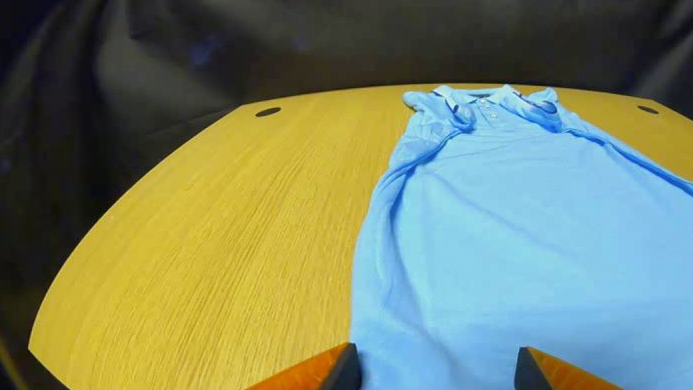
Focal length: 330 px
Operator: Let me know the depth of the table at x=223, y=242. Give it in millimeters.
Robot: ~258 millimeters
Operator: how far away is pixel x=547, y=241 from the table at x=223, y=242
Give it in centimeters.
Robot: ~25.4 centimeters
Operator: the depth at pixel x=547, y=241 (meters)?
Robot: ~0.182 meters
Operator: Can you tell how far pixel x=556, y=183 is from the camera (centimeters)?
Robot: ~23.8 centimeters
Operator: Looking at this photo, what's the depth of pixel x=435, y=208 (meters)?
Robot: ~0.236 meters
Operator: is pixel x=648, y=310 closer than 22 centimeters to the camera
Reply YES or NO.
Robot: YES
